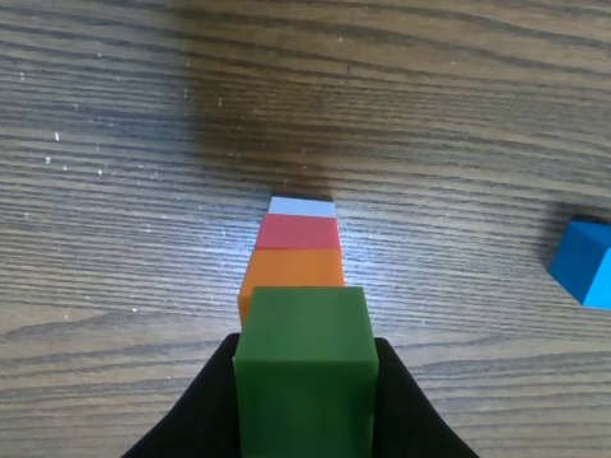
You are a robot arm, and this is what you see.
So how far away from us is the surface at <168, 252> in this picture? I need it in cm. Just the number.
18.1
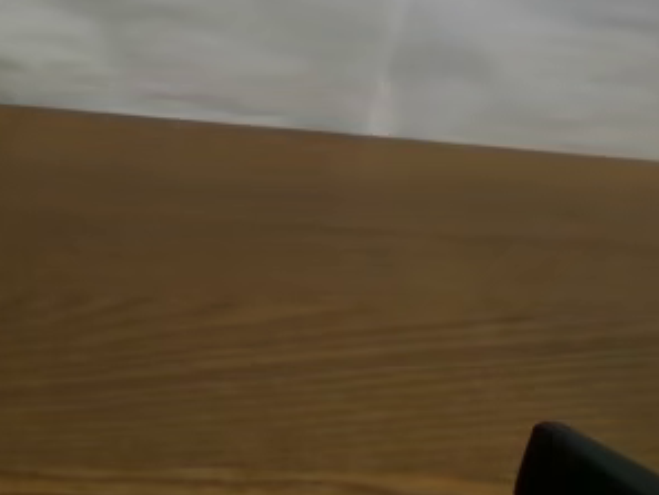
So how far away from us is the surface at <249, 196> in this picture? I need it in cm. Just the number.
54.4
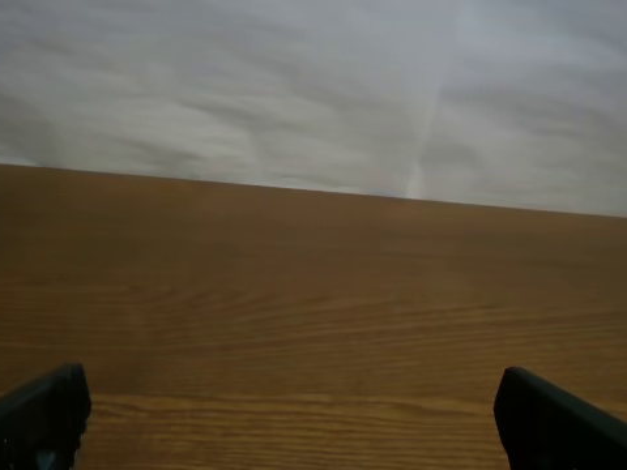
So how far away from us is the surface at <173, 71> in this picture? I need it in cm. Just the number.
54.7
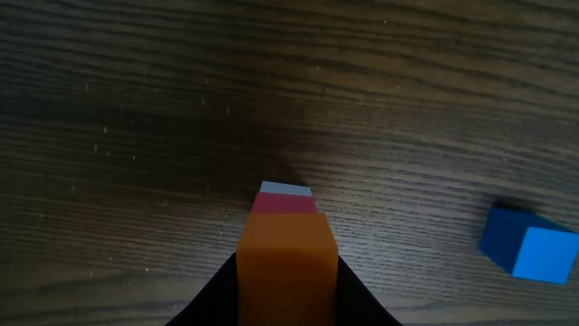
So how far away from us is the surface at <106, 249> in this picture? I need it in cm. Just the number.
16.6
